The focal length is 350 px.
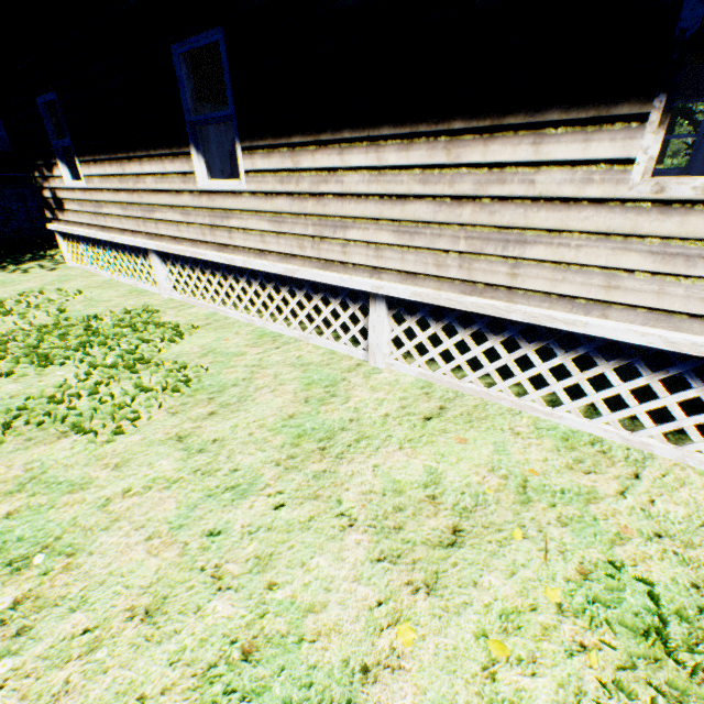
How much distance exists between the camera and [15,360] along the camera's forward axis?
454 cm

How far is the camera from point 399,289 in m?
3.60

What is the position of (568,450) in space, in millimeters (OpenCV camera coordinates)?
(1842, 839, 3000)

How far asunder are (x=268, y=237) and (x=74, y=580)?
3.84m

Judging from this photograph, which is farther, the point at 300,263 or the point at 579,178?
the point at 300,263

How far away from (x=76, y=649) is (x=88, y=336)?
460 cm

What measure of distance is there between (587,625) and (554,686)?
0.39 meters

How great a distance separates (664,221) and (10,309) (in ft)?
29.9

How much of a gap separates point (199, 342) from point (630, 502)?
505 centimetres

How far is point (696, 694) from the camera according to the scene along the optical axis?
62.3 inches

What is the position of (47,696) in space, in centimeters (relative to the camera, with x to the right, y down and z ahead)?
(-142, 161, 164)

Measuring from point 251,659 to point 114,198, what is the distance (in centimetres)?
771

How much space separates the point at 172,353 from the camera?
477 centimetres

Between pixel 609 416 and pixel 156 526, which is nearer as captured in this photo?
pixel 156 526

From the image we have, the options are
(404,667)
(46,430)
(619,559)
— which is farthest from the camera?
(46,430)

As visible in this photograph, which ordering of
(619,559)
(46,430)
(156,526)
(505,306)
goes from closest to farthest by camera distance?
1. (619,559)
2. (156,526)
3. (505,306)
4. (46,430)

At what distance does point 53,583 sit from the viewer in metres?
2.10

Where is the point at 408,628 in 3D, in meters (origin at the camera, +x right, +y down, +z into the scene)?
(0.30, 1.46, 1.85)

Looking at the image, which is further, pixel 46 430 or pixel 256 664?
pixel 46 430

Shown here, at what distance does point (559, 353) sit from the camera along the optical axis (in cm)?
312

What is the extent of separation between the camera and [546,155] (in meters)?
2.56

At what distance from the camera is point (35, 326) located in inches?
224

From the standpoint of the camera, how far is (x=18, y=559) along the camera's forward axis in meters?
2.24
